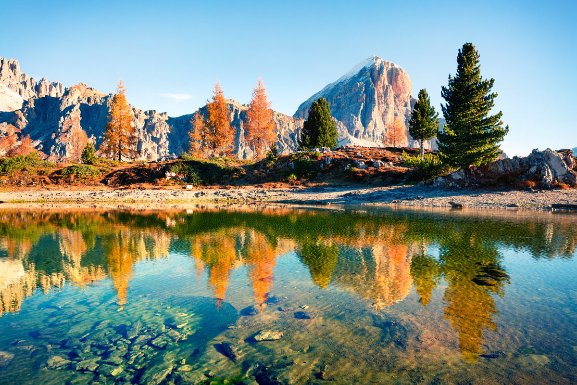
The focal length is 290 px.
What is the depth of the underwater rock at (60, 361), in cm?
403.5
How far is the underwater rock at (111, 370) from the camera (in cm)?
385.9
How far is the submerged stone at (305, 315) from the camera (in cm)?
536.7
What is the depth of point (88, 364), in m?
3.957
